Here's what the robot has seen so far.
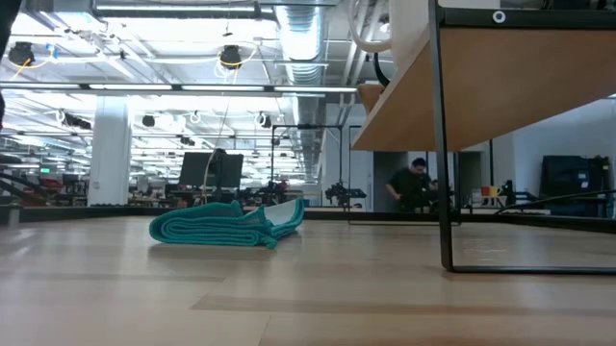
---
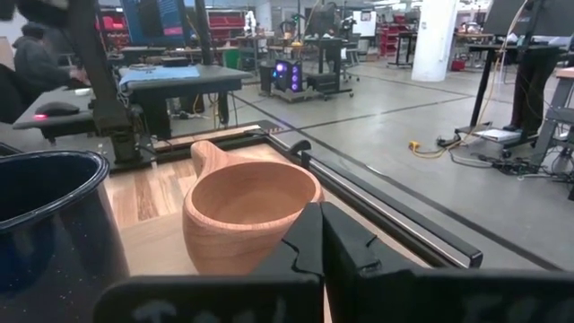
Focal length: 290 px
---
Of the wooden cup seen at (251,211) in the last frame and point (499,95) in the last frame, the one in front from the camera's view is the wooden cup seen at (251,211) in the last frame.
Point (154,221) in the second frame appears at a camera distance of 0.26 metres.
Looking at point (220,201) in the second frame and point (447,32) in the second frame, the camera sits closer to point (220,201) in the second frame.
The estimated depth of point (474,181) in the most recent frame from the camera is 2.22 metres.
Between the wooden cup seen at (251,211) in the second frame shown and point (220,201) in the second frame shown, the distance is 0.03 metres.
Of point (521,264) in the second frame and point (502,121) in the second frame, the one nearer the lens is point (521,264) in the second frame.
